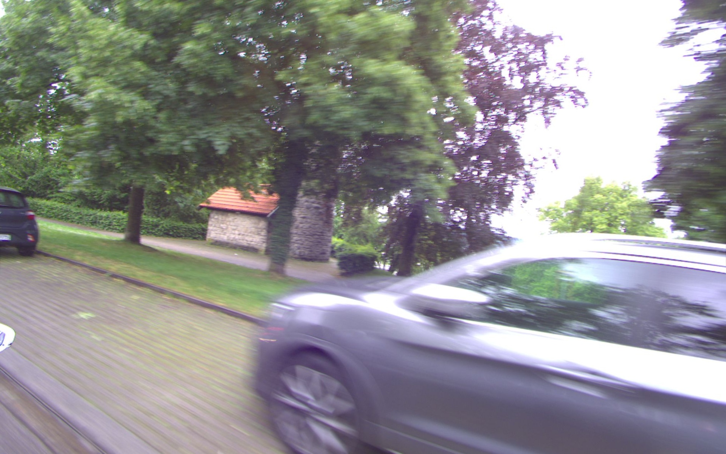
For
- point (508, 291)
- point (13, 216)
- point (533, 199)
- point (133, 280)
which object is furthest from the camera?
point (533, 199)

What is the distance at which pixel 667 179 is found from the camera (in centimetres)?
677

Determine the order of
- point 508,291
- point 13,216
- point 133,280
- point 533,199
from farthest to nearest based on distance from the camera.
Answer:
point 533,199, point 13,216, point 133,280, point 508,291

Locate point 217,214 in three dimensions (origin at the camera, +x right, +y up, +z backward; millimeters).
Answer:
(-10093, 1489, -25566)

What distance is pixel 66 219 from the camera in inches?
1143

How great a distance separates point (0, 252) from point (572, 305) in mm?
11905

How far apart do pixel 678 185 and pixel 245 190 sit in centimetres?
1499

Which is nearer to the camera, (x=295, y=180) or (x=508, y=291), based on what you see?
(x=508, y=291)

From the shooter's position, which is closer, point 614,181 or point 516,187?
point 516,187

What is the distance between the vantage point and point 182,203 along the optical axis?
85.4ft

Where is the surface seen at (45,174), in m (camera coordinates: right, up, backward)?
(-28.05, 5.34, -32.82)

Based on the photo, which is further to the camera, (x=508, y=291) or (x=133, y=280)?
(x=133, y=280)

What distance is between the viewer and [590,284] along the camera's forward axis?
183 cm

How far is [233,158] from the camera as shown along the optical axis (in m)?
14.8

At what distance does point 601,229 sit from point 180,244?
4077cm

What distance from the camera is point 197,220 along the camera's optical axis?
2956 cm

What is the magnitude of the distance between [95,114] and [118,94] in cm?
61

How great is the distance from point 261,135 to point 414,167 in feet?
12.8

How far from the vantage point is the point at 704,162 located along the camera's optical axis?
17.3ft

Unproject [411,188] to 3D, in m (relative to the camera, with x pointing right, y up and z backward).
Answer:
(1.30, 1.27, -10.21)

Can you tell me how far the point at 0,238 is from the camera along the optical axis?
776 cm

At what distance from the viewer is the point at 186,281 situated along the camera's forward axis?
7262 mm

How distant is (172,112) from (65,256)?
4282mm
